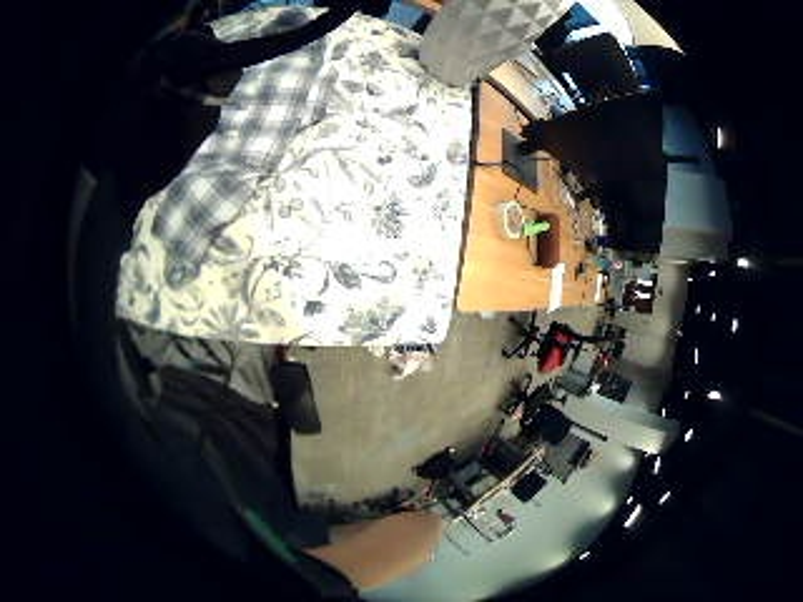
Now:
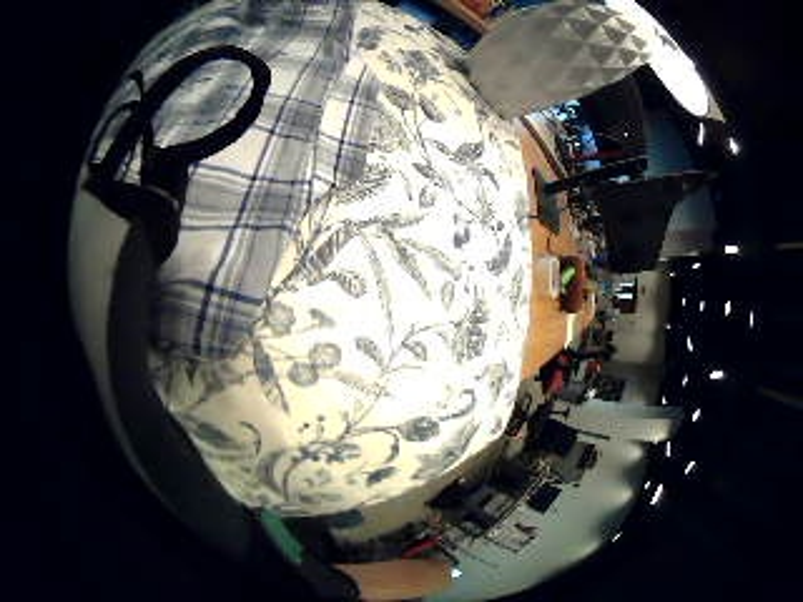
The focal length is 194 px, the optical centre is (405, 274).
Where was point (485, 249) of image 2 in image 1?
[406, 169]
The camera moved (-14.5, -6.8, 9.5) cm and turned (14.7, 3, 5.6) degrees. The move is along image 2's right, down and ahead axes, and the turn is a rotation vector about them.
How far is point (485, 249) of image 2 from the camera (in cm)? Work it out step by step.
Match in image 1: (406, 169)
Lens distortion: too large to triangulate
Depth ~ 25.2 cm
